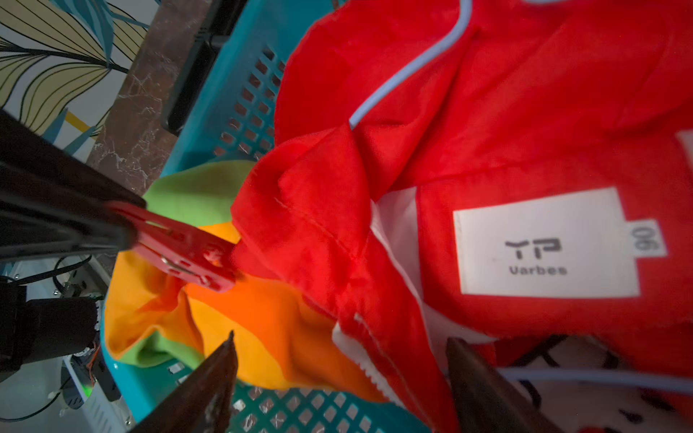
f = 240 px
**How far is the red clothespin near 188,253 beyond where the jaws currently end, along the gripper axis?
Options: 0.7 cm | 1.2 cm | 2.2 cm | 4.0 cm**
2.2 cm

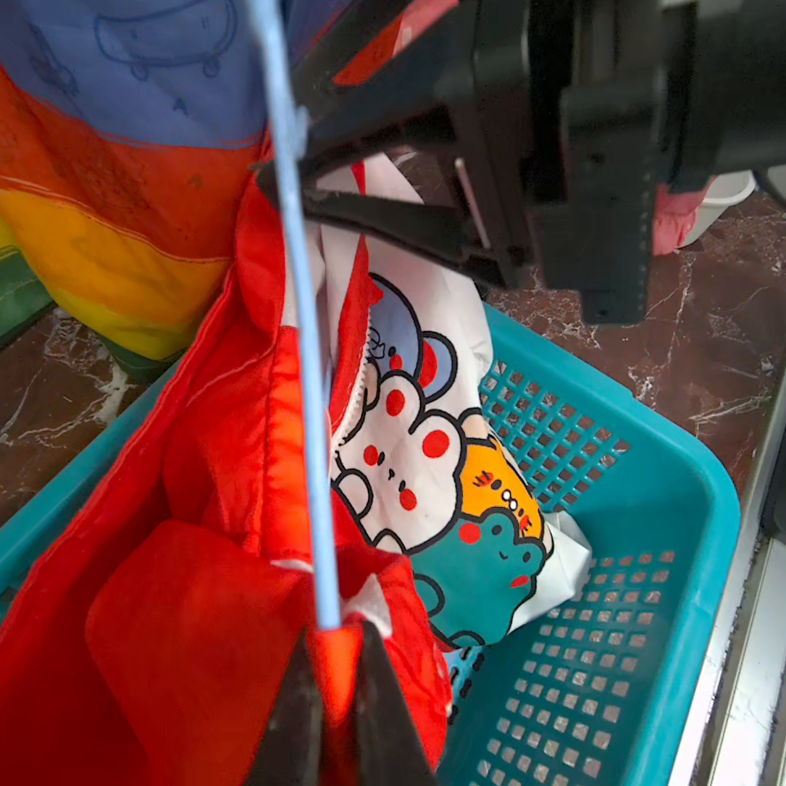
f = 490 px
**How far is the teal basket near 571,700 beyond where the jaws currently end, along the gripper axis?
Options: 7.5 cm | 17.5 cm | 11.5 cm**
7.5 cm

